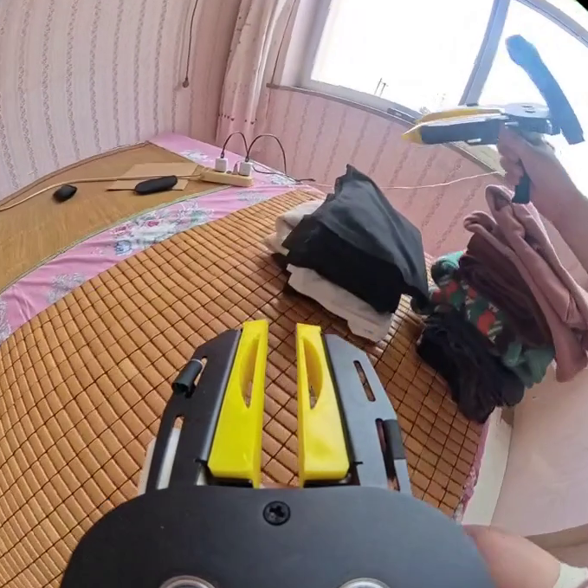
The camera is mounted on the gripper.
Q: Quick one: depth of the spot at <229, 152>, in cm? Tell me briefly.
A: Roughly 124.4 centimeters from the viewpoint.
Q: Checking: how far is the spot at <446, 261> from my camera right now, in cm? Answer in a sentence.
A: I'd estimate 44.4 centimeters.
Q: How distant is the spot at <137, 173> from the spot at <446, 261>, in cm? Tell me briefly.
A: Roughly 123.5 centimeters in a straight line.
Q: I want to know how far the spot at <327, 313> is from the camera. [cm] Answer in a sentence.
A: It's about 53.3 centimeters away.
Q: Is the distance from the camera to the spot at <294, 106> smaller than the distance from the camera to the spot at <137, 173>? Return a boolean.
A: false
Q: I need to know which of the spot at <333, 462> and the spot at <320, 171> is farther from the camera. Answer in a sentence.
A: The spot at <320, 171> sits farther back.
